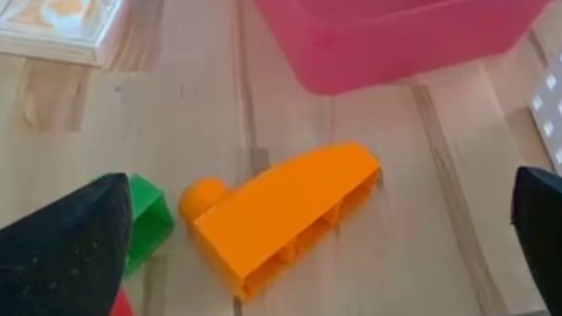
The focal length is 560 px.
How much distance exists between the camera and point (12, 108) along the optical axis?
1.100 feet

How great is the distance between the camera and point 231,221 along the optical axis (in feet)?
0.880

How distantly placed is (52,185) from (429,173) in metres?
0.212

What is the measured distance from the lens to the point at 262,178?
28.2 cm

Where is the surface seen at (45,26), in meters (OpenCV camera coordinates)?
(-0.151, -0.084, 0.351)

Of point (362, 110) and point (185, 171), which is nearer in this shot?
point (185, 171)

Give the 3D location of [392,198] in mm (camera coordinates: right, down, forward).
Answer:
(62, 22, 315)

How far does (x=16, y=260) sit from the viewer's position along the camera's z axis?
2.83 inches

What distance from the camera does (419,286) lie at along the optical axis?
11.30 inches

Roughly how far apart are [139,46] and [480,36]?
0.226 m

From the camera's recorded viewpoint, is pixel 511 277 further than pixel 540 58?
No

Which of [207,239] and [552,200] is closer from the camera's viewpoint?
[552,200]

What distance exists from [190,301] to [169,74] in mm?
151

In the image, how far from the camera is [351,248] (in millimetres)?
296

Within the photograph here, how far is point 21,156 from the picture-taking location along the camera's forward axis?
1.036 ft

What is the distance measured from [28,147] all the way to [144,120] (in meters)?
0.067

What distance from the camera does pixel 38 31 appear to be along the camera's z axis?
34.8cm

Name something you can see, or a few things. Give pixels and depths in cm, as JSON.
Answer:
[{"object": "orange block", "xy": [286, 214], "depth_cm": 27.3}, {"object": "card pack", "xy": [46, 19], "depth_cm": 35.4}]
